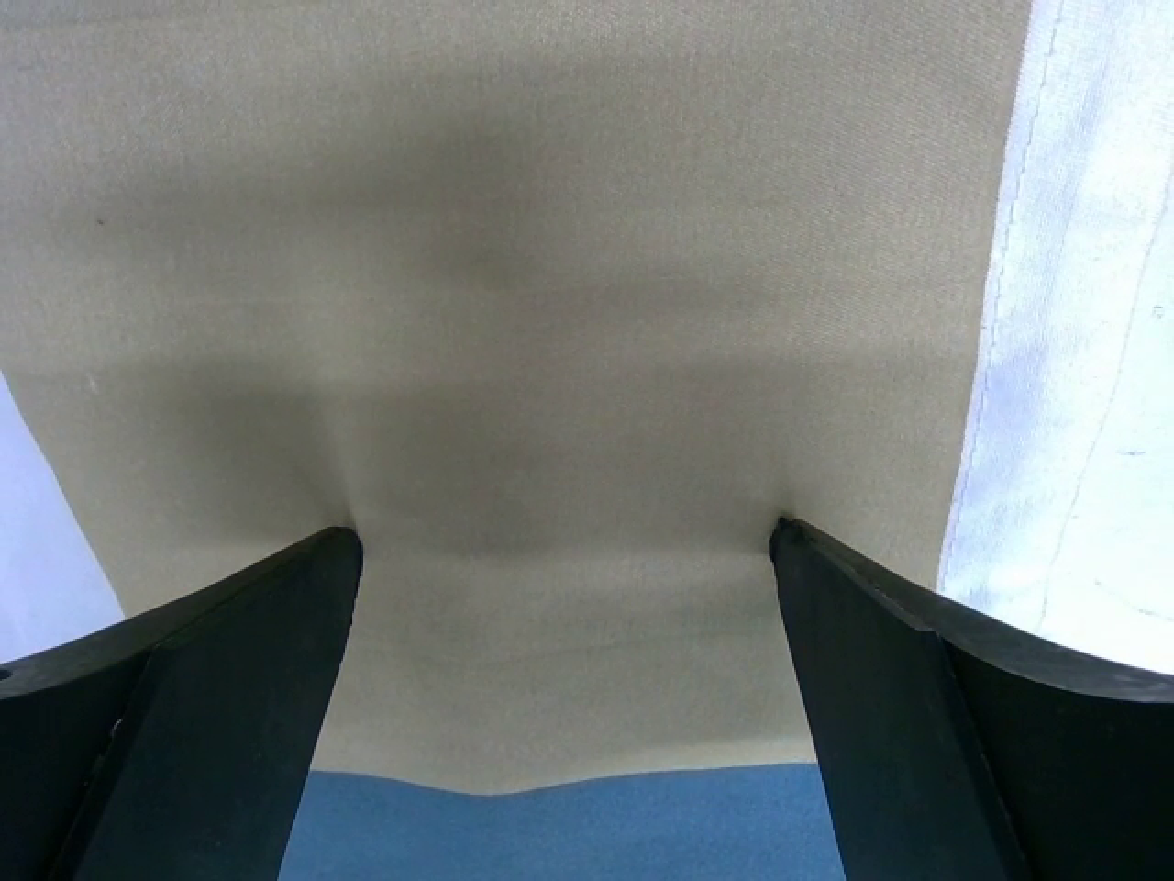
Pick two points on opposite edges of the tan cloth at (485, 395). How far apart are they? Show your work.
Physical size ~ 18.8 cm
Edge pixels: (17, 395), (967, 395)
Size in the image = 967 - 17 = 950 px
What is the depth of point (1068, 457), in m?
0.141
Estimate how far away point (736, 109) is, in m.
0.117
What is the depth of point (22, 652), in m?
0.176
